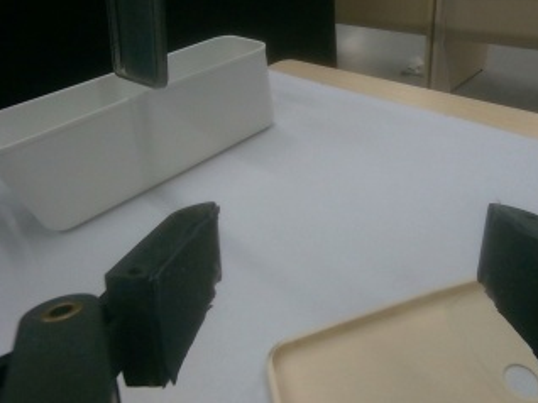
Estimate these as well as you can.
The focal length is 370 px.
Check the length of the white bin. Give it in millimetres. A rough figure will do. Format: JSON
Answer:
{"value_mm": 257}
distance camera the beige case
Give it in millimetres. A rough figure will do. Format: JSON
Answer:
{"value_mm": 214}
